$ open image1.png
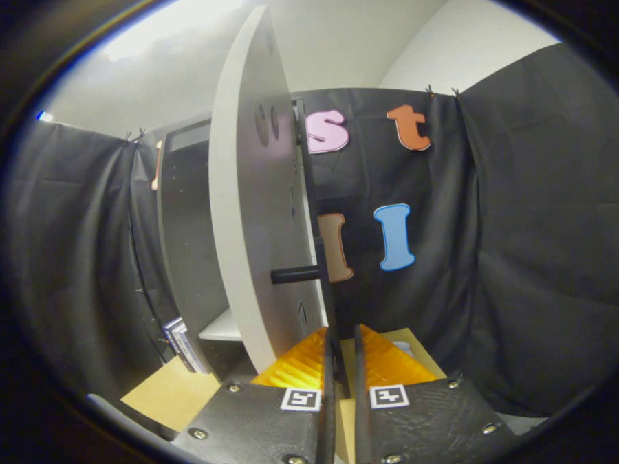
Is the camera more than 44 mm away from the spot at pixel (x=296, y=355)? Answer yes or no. Yes
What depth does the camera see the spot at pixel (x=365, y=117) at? 408 mm
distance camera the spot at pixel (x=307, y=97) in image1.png 413 mm
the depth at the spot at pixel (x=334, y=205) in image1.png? 426 mm
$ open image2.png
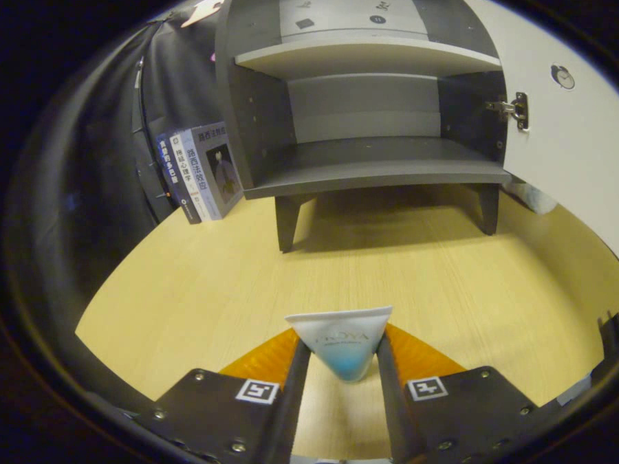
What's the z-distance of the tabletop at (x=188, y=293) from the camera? 317 mm
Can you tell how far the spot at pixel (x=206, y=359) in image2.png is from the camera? 208 mm
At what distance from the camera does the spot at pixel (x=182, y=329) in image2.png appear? 253 mm
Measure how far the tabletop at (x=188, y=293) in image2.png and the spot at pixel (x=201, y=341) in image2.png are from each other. 111 mm
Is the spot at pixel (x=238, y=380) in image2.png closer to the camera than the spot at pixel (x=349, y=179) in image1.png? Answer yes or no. Yes
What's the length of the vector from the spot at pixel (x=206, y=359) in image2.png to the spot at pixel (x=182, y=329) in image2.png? 74 mm
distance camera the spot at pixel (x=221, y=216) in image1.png 97 mm
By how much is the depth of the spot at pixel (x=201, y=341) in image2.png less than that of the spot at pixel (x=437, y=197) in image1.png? 175 mm
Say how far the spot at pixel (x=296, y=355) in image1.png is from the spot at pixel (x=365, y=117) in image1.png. 481 mm
